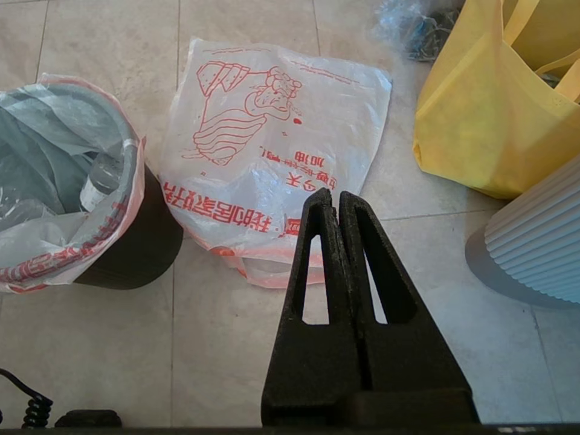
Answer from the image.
More than 260 mm between the camera and the spot at pixel column 244, row 269? True or false?
Answer:
True.
Please determine how far apart the spot at pixel column 325, row 174 and the spot at pixel column 451, row 83 are. (Unit: mm)
Answer:
219
What depth would a depth sensor at the camera report for the spot at pixel column 174, row 228? (Unit: mm)
Answer:
634
Is the spot at pixel column 331, row 32 less than 300 mm from the camera? True or false?
Answer:
False.
which is nearer, the spot at pixel column 498, row 52 or the spot at pixel column 325, row 174
Answer:
spot at pixel column 498, row 52
